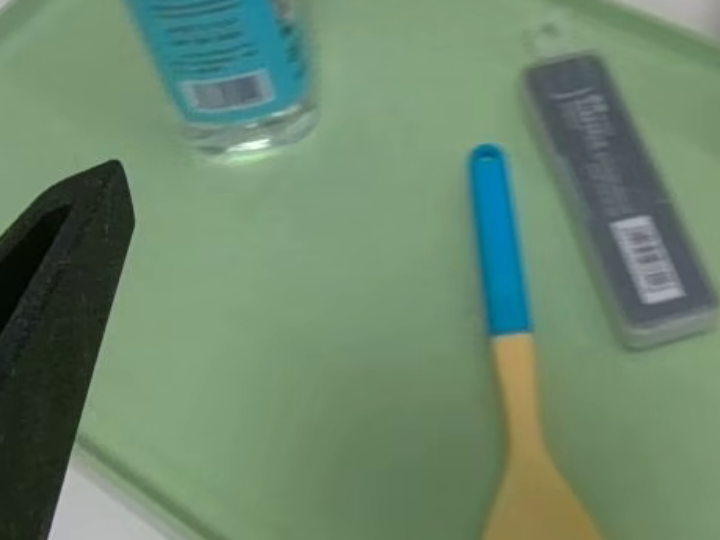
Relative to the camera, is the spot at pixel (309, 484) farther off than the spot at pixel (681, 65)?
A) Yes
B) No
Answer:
B
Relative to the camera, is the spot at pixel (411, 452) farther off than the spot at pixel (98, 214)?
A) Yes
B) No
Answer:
A
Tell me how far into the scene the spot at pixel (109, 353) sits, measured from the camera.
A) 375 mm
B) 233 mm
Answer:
A
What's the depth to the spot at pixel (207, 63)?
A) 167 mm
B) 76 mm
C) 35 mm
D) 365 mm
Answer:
D
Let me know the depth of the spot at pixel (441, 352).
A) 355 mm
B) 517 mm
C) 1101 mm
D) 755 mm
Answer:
A
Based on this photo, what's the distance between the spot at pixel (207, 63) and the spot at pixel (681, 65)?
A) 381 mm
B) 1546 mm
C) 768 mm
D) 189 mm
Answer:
D
